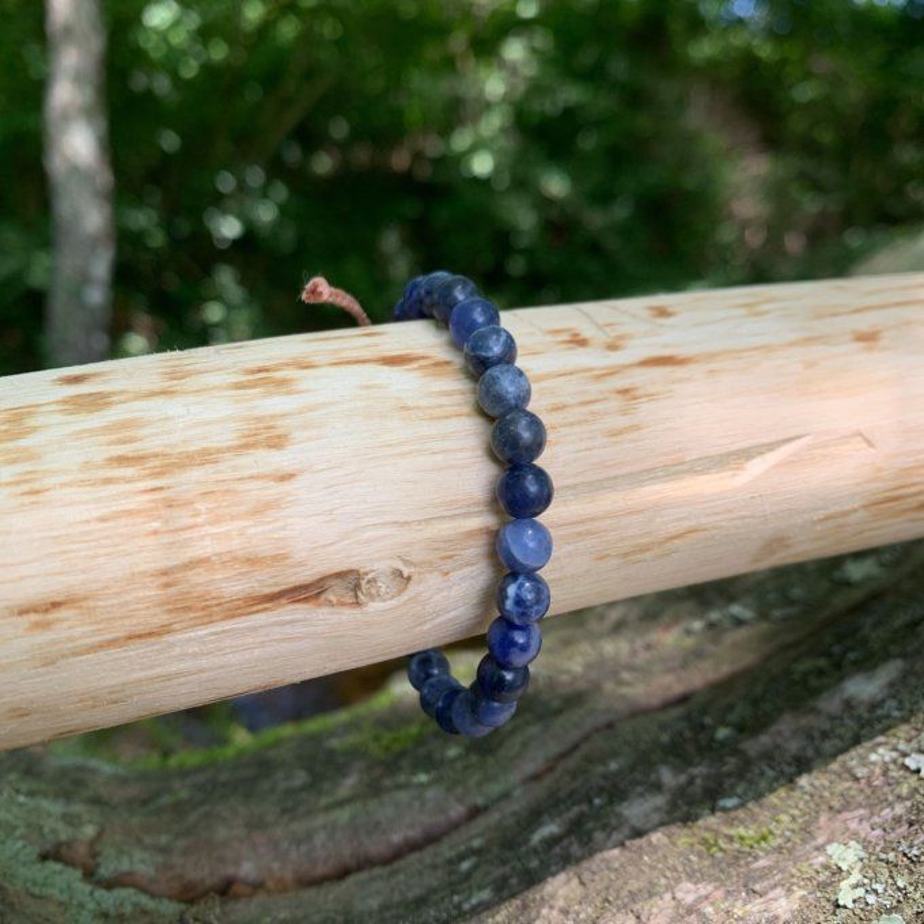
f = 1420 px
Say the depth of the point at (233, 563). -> 0.192 metres
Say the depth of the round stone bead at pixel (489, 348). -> 0.210 metres
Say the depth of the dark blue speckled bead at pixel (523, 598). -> 0.206 metres
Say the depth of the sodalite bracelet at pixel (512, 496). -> 0.202 metres
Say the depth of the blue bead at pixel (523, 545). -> 0.203 metres
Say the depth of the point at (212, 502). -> 0.192 metres
